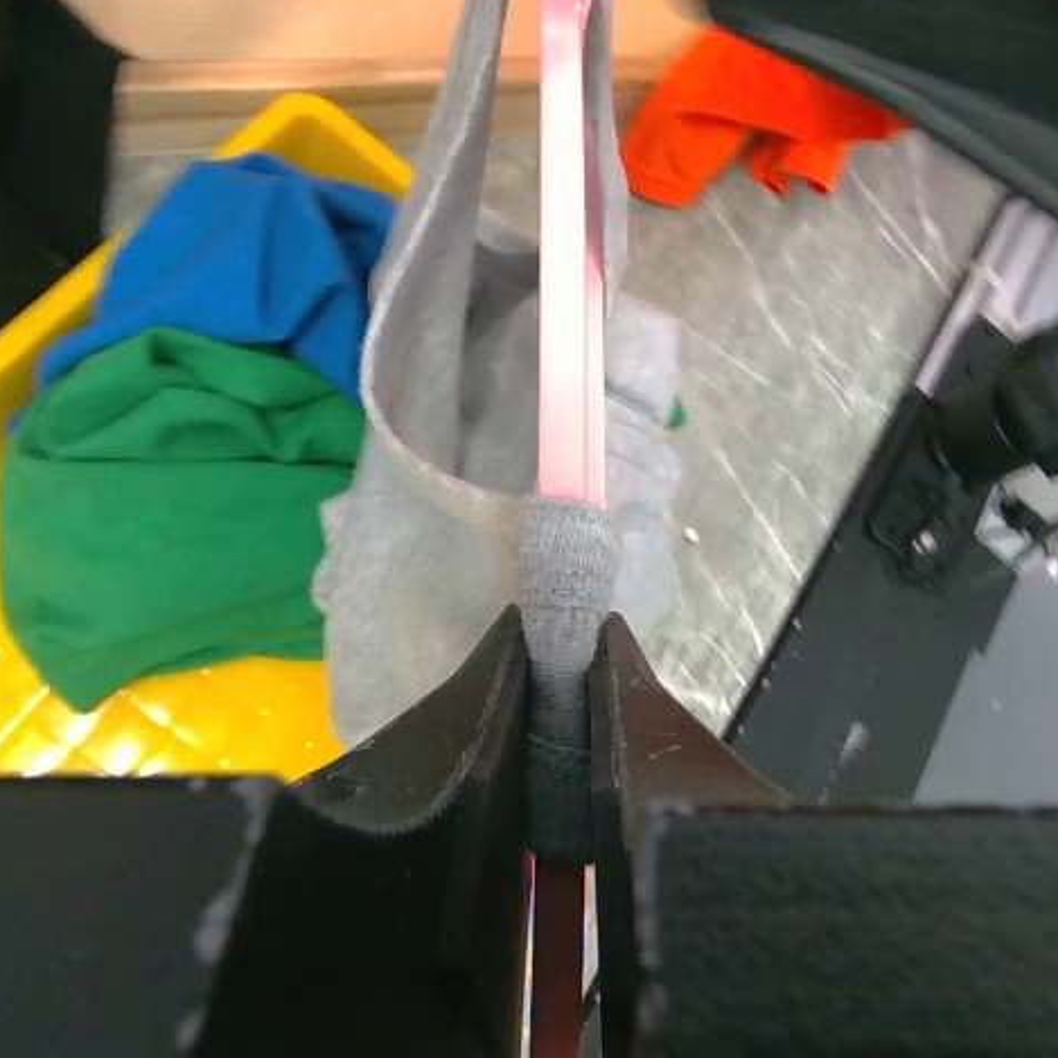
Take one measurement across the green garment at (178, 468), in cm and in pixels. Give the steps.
True size ≈ 14.4 cm
Edges: (139, 675), (204, 336)
Size in pixels = √((204 − 139)² + (675 − 336)²) = 345 px
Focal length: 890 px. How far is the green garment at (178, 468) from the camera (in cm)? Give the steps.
Depth = focal length × true size ÷ size in pixels = 890 × 14.4 ÷ 345 = 37.1 cm
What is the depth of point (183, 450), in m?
0.346
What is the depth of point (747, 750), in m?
0.485
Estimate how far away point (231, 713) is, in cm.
39.9
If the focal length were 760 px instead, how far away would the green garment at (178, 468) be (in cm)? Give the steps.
Depth = focal length × true size ÷ size in pixels = 760 × 14.4 ÷ 345 = 31.7 cm
